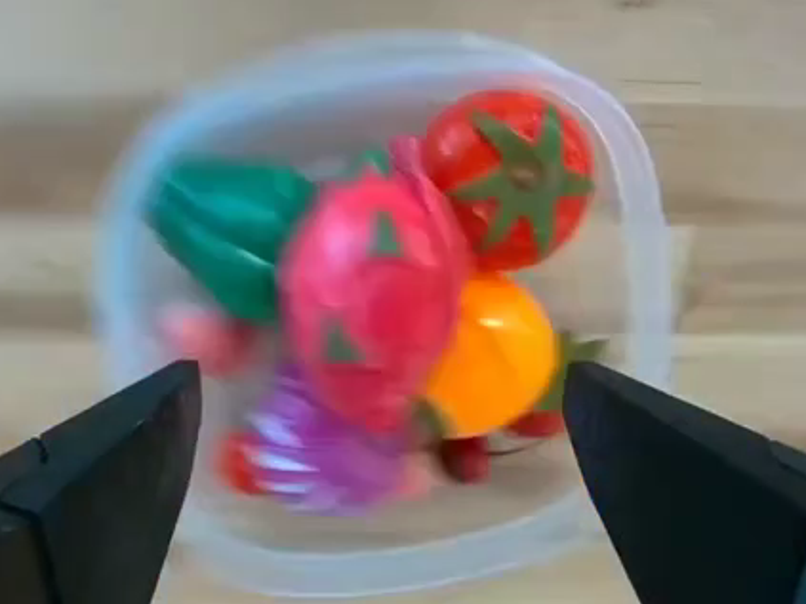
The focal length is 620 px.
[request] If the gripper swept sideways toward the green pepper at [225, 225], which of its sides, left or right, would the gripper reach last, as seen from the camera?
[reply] left
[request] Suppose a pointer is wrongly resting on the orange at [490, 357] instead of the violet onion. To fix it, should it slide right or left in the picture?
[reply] left
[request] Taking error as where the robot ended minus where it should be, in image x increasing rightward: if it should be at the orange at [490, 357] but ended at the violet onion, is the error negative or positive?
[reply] negative
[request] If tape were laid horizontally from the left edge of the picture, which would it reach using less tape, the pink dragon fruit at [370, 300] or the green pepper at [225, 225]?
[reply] the green pepper
